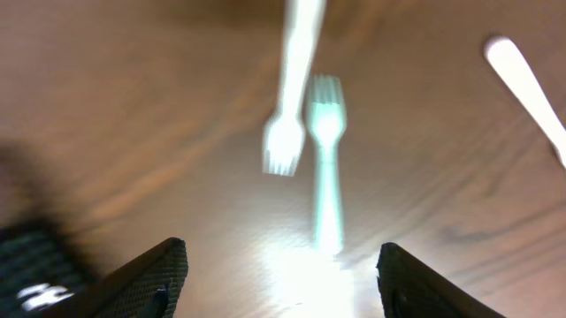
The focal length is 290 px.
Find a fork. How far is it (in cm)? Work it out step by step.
Pixel: (327, 109)
Edges: (326, 76), (326, 253)
Apparent size = 253 - 76 = 177 px
True size ≈ 16.0 cm
Distance = focal length * true size / apparent size = 290 * 16.0 / 177 = 26.2 cm
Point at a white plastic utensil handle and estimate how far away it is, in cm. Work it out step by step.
Pixel: (302, 23)
Edges: (282, 55), (312, 58)
Apparent size = sqrt((312 - 282)^2 + (58 - 55)^2) = 30 px
True size ≈ 2.5 cm
Distance = focal length * true size / apparent size = 290 * 2.5 / 30 = 24.2 cm
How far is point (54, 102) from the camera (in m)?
0.252
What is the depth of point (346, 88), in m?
0.240
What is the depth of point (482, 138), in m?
0.243
